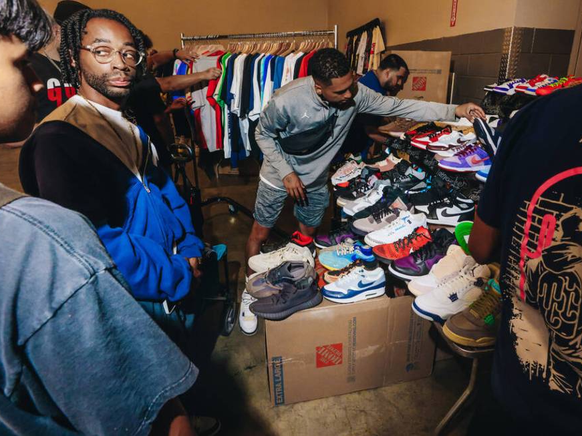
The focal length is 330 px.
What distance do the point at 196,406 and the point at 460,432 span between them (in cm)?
153

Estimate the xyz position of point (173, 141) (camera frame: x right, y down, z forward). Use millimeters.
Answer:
(-1573, -1025, 4421)

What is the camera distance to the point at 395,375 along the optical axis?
2.13 m

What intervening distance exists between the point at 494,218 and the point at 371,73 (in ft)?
10.2

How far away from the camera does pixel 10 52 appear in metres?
0.55

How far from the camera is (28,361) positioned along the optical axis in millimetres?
482

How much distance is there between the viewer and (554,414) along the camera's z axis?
2.79ft

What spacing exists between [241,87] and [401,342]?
375 centimetres

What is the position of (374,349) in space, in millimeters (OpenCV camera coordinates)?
(503, 796, 2011)

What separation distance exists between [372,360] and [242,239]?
2456mm

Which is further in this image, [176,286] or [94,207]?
[176,286]

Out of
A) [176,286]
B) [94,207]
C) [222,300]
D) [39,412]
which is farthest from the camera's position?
[222,300]

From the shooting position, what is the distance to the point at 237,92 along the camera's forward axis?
4493 mm

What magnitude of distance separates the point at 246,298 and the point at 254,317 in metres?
0.18

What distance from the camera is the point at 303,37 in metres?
7.99

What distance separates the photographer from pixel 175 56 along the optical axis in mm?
4722

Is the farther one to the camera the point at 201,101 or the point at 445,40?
the point at 201,101

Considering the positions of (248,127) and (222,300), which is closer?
(222,300)

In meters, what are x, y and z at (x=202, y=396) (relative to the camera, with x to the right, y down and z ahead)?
(-0.57, 1.15, 2.13)

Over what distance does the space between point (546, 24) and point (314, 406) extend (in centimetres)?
346

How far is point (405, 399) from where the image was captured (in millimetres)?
2054

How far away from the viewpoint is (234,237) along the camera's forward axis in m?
4.20

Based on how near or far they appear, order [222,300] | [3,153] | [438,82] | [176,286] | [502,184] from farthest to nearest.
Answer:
1. [3,153]
2. [438,82]
3. [222,300]
4. [176,286]
5. [502,184]
